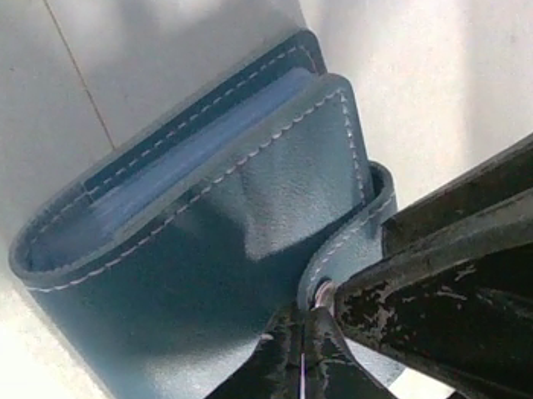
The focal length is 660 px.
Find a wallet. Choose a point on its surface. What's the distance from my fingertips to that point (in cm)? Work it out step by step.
Where the fingertips would meet: at (305, 324), depth ≈ 14.9 cm
Wallet: at (229, 212), depth ≈ 12.6 cm
Forward = object depth - fingertip depth = 12.6 - 14.9 = -2.3 cm
Right of the fingertips ≈ -1.4 cm
Down from the fingertips ≈ -2.4 cm
Total distance = √(forward² + right² + down²) = √((-2.3)² + (-1.4)² + (-2.4)²) = 3.6 cm
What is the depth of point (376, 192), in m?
0.156
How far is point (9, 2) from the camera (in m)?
0.102
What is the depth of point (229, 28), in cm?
13.0
